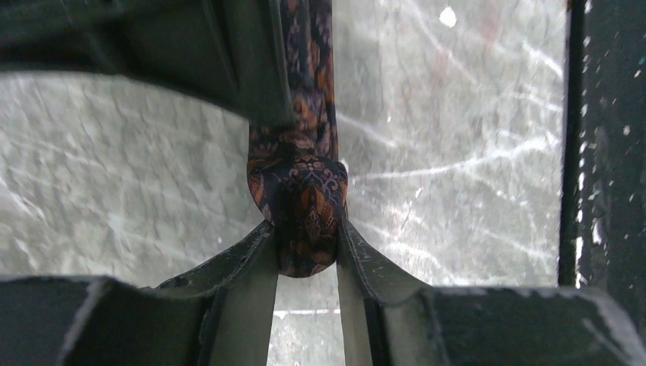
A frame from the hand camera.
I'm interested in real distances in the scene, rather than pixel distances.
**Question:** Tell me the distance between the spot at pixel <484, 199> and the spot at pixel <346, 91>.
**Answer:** Estimated: 0.104 metres.

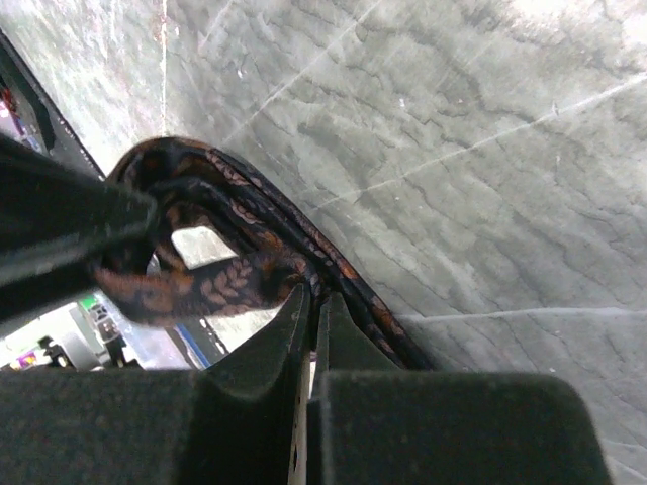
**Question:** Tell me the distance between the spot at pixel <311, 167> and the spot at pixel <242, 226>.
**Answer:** Estimated: 0.044 metres.

